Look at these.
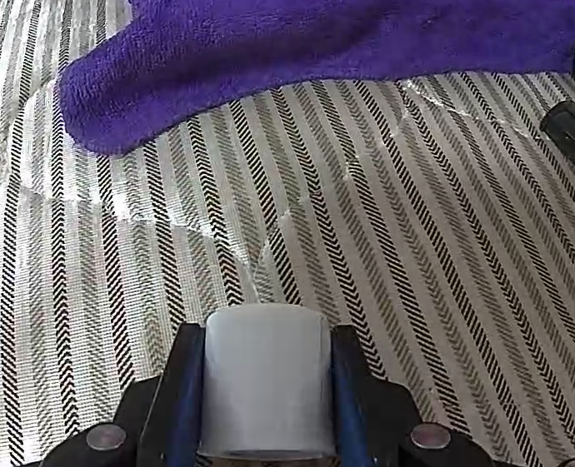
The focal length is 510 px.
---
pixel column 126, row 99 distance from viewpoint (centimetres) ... 15.3
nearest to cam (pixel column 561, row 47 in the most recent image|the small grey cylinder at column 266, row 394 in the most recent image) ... small grey cylinder at column 266, row 394 in the most recent image
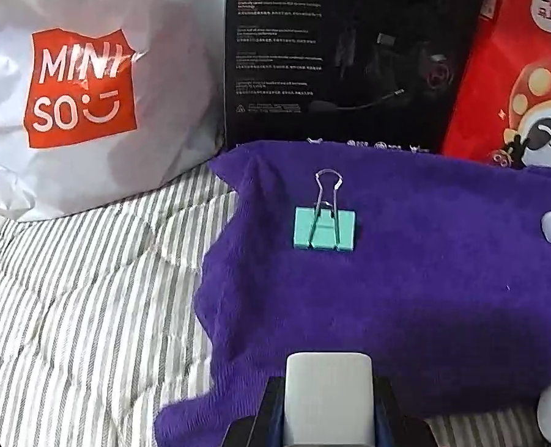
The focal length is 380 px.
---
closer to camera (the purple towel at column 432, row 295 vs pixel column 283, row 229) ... purple towel at column 432, row 295
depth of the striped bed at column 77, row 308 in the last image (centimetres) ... 22.9
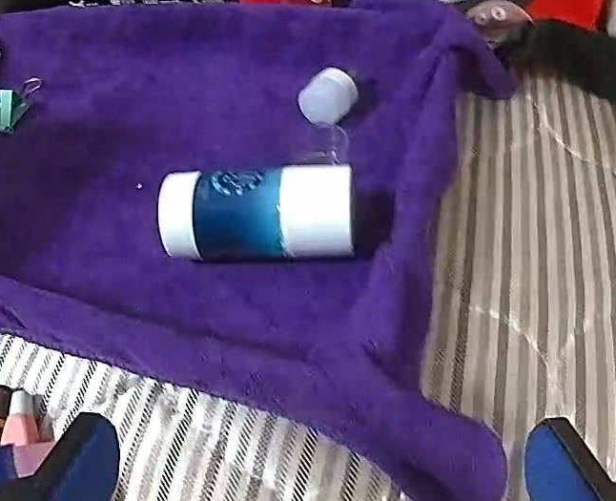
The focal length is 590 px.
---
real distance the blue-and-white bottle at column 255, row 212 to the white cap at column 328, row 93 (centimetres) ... 9.0
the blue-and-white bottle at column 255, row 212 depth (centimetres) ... 22.0
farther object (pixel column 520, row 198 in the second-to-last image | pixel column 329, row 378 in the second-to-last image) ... pixel column 520, row 198 in the second-to-last image
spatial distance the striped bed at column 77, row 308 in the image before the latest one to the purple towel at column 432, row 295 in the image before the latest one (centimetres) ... 24.1
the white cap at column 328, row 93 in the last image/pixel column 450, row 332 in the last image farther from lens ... white cap at column 328, row 93 in the last image
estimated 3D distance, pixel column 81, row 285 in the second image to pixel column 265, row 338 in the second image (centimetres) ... 14.9
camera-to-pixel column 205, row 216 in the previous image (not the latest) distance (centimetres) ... 29.7
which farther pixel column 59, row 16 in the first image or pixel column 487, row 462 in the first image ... pixel column 59, row 16 in the first image
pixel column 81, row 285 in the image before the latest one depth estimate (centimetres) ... 24.6
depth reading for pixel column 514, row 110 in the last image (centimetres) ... 29.2
